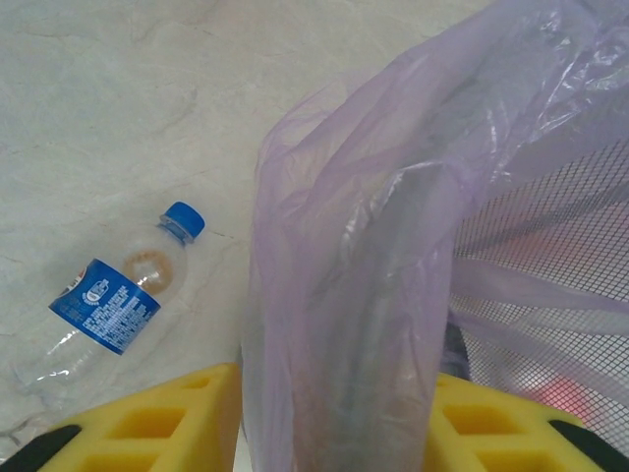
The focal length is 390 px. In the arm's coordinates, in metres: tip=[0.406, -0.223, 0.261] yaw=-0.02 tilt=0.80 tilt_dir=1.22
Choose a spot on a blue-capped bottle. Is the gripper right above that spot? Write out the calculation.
Blue-capped bottle: pixel (64, 356)
Where the gripper would land: (216, 362)
Offset right in the image ≈ -0.109 m
Offset up in the image ≈ 0.006 m
Image right, in the arm's axes = (cos(yaw), sin(yaw)) = (cos(-0.02), sin(-0.02)) = (1.000, -0.020)
Image up, in the arm's axes = (-sin(yaw), cos(yaw)) = (0.020, 1.000)
Move = offset right × image right + offset up × image up = -0.109 × (1.000, -0.020) + 0.006 × (0.020, 1.000) = (-0.109, 0.008) m
Goal = tip + move = (0.406, -0.223) + (-0.109, 0.008) = (0.297, -0.215) m
Length of the move = √((-0.109)² + 0.008²) = 0.109 m
Lined up (within 0.02 m)? 0.109 ≥ 0.02, so no
